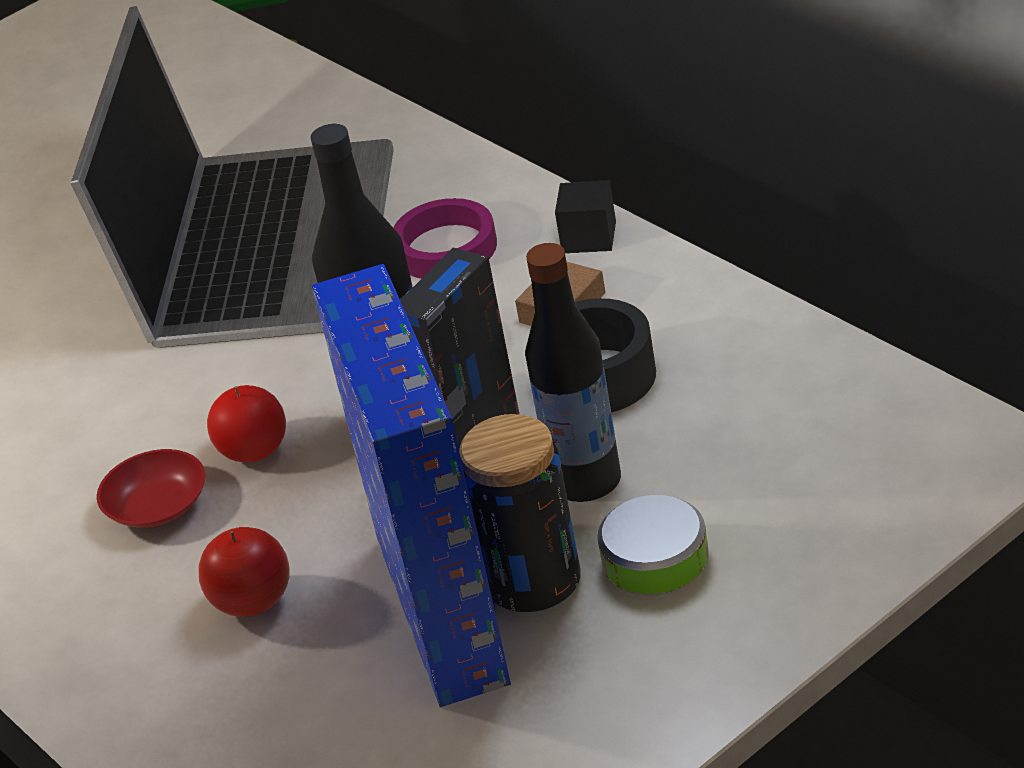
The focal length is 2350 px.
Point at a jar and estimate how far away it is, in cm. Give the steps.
Position in the image: (521, 512)
Opposite edges: (500, 415), (543, 609)
Size in the image = √((543 − 500)² + (609 − 415)²) = 199 px
Physical size ≈ 15.9 cm
Distance = focal length × physical size / size in the image = 2350 × 15.9 / 199 = 187.8 cm
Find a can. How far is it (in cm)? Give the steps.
Position in the image: (653, 544)
Opposite edges: (600, 554), (706, 535)
Size in the image = √((706 − 600)² + (554 − 535)²) = 108 px
Physical size ≈ 8.4 cm
Distance = focal length × physical size / size in the image = 2350 × 8.4 / 108 = 182.8 cm
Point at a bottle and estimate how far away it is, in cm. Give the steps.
Position in the image: (569, 380)
Opposite edges: (529, 378), (603, 365)
Size in the image = √((603 − 529)² + (378 − 365)²) = 75 px
Physical size ≈ 5.9 cm
Distance = focal length × physical size / size in the image = 2350 × 5.9 / 75 = 184.9 cm
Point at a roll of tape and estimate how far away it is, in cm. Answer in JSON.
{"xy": [440, 218], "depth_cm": 226.1}
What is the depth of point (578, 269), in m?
2.13
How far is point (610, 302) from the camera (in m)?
2.05
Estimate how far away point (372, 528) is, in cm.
194.5
